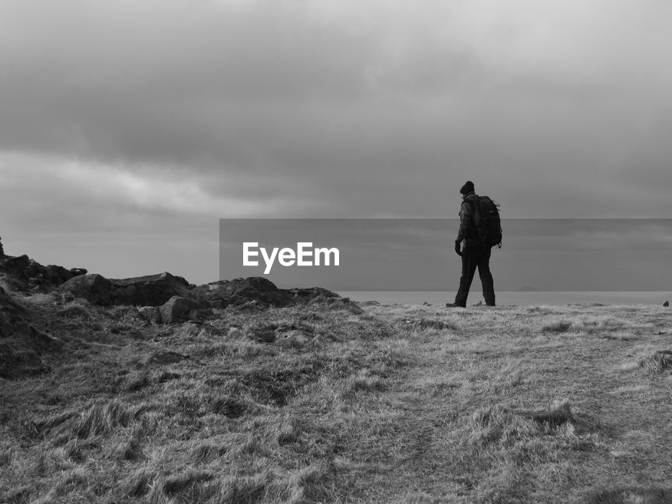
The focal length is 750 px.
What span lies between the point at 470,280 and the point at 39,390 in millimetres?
17377

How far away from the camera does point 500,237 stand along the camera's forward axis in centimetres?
2651

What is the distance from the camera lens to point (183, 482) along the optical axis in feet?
29.5

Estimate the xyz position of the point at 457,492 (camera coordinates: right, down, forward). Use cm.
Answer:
(146, 287, 884)

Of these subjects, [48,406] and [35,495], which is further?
[48,406]

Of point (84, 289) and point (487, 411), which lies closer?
point (487, 411)

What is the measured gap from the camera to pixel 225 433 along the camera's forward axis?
10.9m

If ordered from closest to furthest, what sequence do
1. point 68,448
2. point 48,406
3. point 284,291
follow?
point 68,448
point 48,406
point 284,291

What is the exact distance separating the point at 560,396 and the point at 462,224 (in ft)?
46.7

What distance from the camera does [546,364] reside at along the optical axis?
14952mm

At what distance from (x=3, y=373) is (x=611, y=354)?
1209 cm

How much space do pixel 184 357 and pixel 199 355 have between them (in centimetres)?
47

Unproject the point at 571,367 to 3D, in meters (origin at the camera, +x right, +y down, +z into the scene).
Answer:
(4.72, 2.32, 14.71)

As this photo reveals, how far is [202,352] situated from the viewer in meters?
16.0

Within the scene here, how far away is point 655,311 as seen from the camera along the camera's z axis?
937 inches

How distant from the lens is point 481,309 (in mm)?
24625

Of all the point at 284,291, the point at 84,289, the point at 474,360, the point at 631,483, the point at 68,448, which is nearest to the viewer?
the point at 631,483

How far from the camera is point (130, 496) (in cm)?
882

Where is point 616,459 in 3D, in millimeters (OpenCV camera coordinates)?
(3625, 2689, 9480)

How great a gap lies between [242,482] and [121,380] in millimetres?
5387

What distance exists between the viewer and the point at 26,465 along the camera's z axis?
31.5ft

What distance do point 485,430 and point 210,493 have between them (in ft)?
13.1

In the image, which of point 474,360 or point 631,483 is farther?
point 474,360
